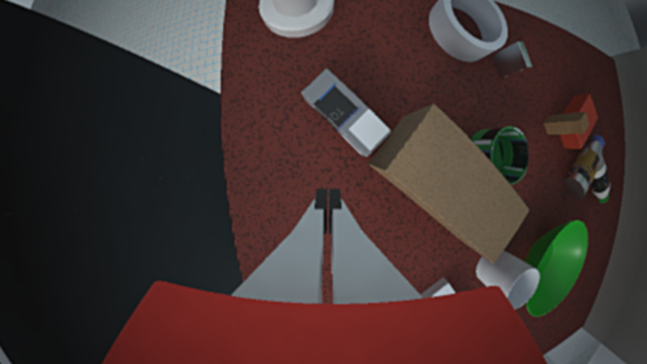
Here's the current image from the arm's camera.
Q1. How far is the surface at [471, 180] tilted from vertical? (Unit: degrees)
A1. approx. 90 deg

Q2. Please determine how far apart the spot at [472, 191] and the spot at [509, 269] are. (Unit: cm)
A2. approx. 14.7 centimetres

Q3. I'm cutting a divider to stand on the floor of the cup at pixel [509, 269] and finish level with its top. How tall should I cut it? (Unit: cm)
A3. approx. 7.4 centimetres

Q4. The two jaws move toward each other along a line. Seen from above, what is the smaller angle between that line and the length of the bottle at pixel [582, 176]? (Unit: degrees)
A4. approx. 41 deg

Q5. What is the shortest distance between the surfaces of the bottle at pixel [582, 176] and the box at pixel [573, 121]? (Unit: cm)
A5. approx. 8.0 centimetres

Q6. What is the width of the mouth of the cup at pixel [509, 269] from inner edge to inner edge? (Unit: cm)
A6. approx. 5.8 centimetres

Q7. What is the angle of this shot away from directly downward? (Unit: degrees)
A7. approx. 8 deg

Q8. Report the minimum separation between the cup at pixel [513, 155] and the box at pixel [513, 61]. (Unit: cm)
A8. approx. 8.0 centimetres

